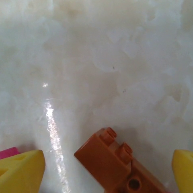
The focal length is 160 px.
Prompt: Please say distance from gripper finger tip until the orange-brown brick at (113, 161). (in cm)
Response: Distance is 0.5 cm.

